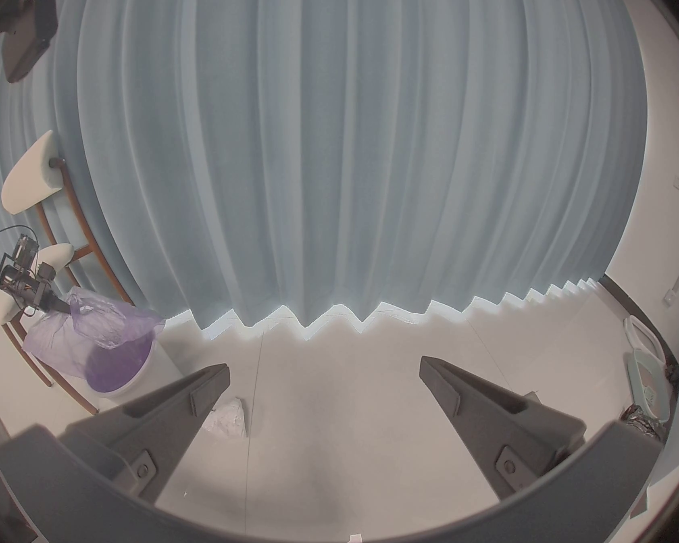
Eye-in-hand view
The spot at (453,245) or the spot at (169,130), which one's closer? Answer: The spot at (169,130)
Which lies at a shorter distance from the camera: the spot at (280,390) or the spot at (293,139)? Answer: The spot at (293,139)
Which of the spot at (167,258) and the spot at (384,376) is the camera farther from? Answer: The spot at (384,376)
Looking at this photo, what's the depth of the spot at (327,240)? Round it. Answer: 60 centimeters
